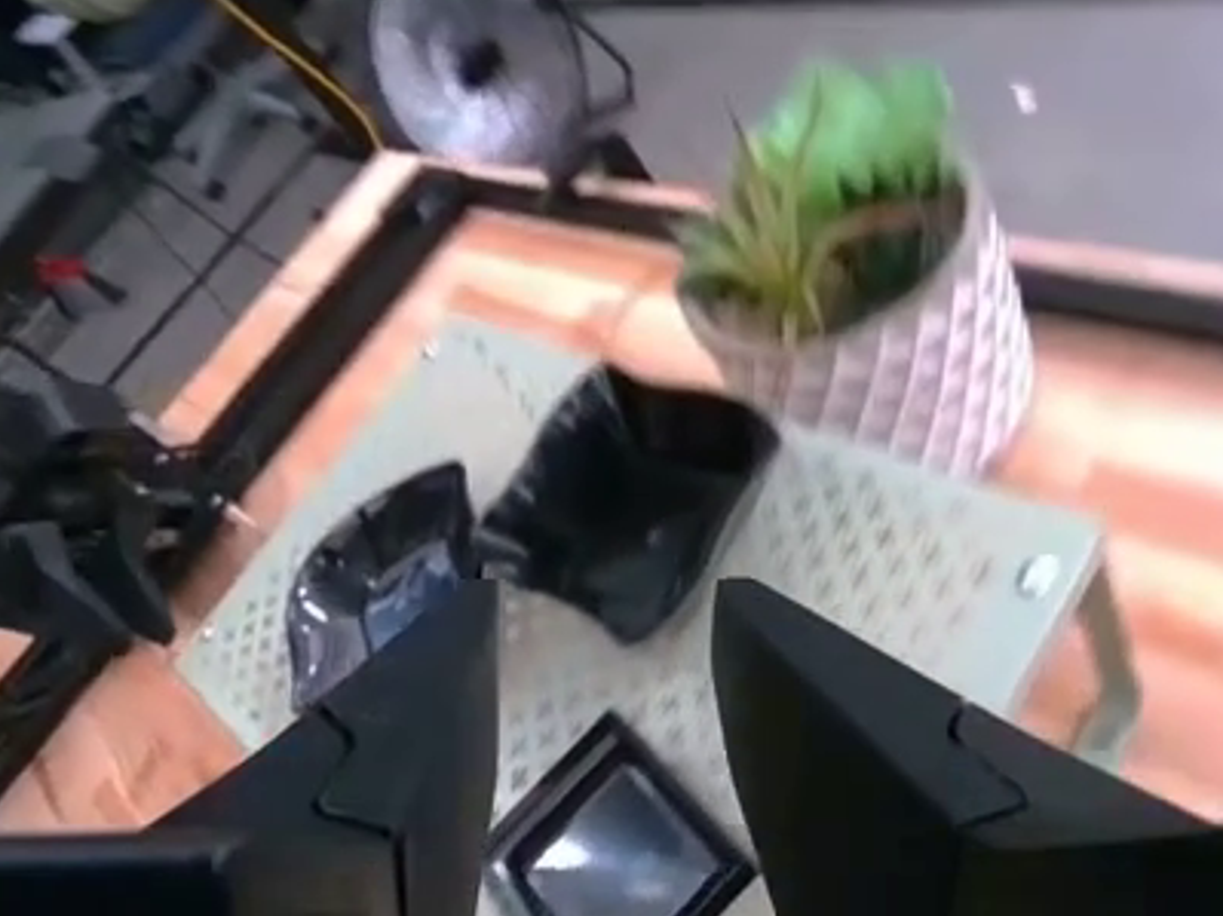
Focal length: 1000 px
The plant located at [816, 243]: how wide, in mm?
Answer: Around 88 mm
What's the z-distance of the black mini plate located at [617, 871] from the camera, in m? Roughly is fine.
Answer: Around 0.27 m
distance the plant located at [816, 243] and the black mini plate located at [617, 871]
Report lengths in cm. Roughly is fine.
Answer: Around 23 cm
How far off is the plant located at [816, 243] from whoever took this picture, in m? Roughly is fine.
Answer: Around 0.37 m
